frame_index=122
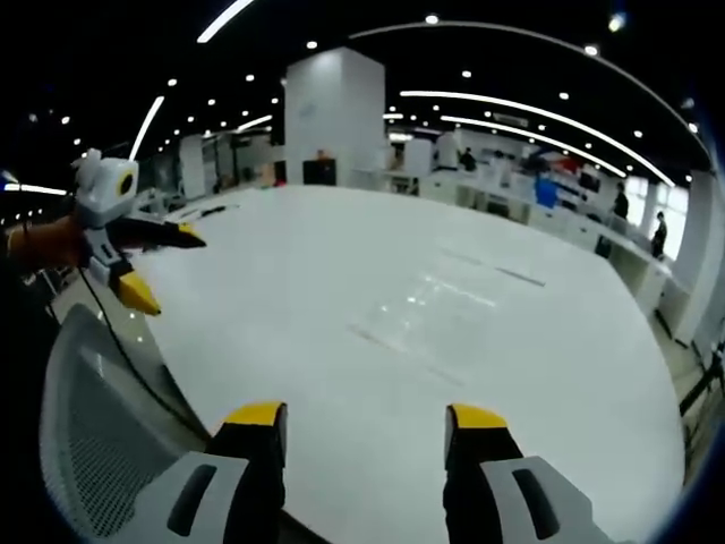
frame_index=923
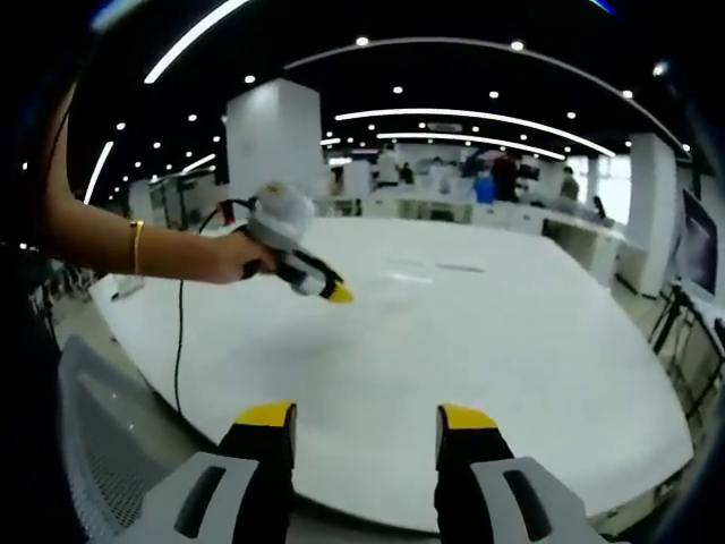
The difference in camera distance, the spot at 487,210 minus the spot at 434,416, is 1.87 meters.
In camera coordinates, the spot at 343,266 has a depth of 0.63 meters.
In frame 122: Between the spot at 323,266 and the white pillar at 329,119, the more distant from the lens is the white pillar at 329,119.
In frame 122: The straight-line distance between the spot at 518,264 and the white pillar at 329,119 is 2.93 meters.
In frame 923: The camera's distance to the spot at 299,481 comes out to 0.17 meters.
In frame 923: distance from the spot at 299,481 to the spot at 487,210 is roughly 2.54 meters
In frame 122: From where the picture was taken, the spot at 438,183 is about 2.10 meters away.
